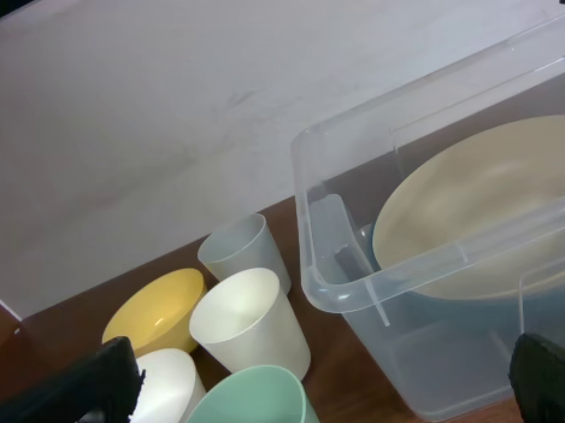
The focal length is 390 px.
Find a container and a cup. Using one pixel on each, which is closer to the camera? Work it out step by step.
Container: pixel (439, 342), depth ~ 20.0 cm
Cup: pixel (243, 335), depth ~ 26.1 cm
Compare the depths: 20.0 < 26.1
Answer: container
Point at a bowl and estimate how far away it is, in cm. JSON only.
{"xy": [152, 318], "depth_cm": 45.3}
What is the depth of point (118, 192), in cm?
59.5
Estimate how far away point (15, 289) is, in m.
0.643
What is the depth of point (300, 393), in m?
0.206
